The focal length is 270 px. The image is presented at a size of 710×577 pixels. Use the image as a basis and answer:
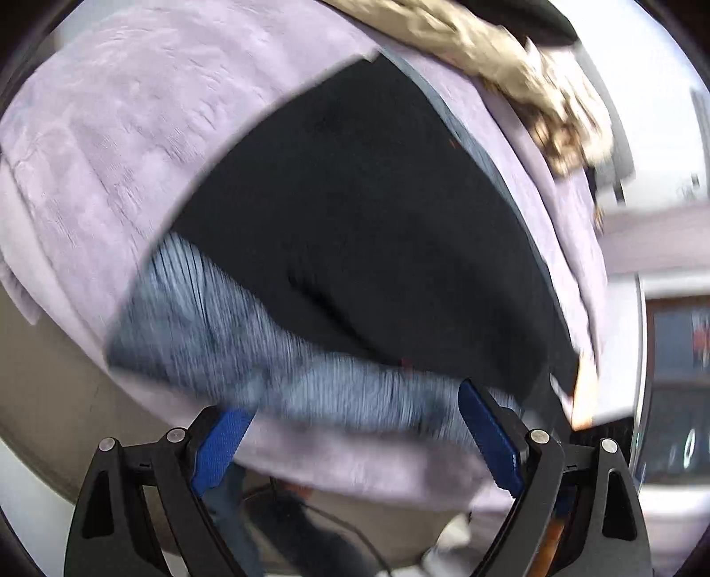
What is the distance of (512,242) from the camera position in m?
0.302

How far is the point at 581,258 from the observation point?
0.541 m

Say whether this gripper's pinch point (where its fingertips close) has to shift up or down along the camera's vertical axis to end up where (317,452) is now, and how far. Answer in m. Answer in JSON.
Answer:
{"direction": "down", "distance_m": 0.067}

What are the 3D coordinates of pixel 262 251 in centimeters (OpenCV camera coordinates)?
(-4.8, -2.6, 13.3)

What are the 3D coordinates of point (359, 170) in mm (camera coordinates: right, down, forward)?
(2, -94, 180)

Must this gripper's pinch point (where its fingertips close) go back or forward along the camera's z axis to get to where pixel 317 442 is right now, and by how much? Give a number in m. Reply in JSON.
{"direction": "forward", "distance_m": 0.035}

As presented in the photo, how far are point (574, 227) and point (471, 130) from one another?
50.9 cm

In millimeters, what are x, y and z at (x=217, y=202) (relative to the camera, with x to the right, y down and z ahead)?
(-72, -52, 122)

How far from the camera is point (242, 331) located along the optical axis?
0.390 feet

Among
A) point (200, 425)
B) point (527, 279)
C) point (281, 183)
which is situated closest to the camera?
point (200, 425)

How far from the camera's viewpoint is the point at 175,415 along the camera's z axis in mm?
118

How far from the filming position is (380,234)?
17.8cm

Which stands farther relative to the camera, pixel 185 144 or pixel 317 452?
pixel 317 452

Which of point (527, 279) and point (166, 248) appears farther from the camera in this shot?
point (527, 279)

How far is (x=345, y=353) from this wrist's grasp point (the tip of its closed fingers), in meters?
0.024

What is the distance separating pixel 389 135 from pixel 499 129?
1.119 ft

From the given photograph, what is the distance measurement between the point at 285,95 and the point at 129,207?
0.449 ft

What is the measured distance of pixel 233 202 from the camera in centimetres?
12.7

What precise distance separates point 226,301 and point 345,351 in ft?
0.232

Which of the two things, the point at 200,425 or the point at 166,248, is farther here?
the point at 166,248

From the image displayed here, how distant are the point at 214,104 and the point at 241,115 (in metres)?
0.022

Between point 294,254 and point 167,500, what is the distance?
0.126 meters

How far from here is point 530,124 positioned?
41.3 cm

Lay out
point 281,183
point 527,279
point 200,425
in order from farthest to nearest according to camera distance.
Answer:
point 527,279 → point 281,183 → point 200,425

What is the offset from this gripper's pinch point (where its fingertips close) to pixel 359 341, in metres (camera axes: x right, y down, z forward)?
(0.002, -0.012, 0.028)

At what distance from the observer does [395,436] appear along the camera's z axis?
7.53 inches

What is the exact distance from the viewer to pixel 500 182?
1.003 ft
